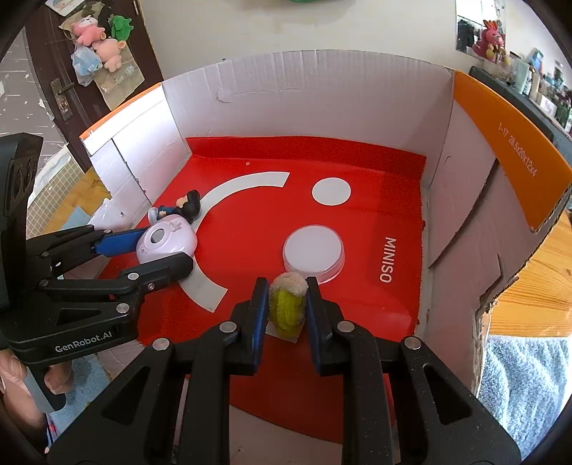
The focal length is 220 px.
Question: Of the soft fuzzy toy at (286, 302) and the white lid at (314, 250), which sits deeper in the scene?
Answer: I'd go with the white lid.

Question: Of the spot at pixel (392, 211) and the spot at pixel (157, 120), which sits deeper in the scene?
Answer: I'd go with the spot at pixel (157, 120).

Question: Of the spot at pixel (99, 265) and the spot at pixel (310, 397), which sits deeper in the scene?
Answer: I'd go with the spot at pixel (99, 265).

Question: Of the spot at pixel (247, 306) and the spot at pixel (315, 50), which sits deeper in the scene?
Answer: I'd go with the spot at pixel (315, 50).

